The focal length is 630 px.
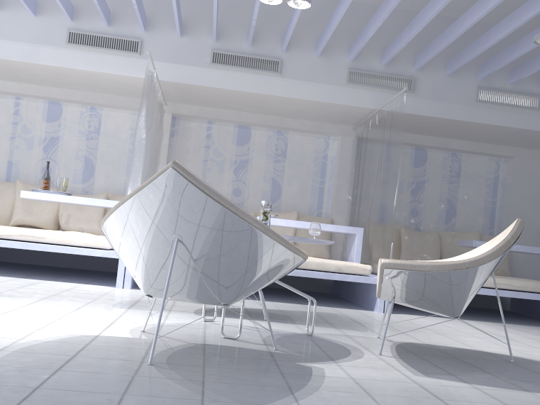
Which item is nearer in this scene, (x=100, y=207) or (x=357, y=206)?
(x=100, y=207)

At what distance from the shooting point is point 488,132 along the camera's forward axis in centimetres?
703

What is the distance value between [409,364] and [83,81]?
5.12m

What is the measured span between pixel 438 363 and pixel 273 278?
0.96 m

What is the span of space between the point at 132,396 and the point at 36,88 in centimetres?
611

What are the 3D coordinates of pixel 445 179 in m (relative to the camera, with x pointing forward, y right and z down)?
(7.80, 2.18, -0.28)

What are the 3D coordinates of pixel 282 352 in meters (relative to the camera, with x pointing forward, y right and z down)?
(2.81, 0.05, 0.68)

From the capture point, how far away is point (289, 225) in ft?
20.2

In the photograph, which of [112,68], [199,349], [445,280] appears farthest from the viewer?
[112,68]

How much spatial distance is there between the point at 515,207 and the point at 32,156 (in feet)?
19.0

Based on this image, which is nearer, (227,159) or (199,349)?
(199,349)

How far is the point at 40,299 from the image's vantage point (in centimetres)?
389

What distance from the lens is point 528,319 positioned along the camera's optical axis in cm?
636

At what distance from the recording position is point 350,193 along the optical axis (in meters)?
7.19

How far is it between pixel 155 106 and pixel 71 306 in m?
2.73

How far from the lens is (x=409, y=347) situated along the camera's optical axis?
3.39 metres

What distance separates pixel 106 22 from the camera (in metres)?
6.18

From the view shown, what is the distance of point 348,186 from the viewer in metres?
7.47

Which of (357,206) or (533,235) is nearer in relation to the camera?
(357,206)

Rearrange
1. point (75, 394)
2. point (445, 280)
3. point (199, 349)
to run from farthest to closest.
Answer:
point (445, 280) > point (199, 349) > point (75, 394)

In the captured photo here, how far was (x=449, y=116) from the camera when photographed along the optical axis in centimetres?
660

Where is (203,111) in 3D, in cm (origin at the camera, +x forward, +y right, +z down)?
(736, -77, -105)

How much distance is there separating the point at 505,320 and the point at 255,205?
10.2 ft
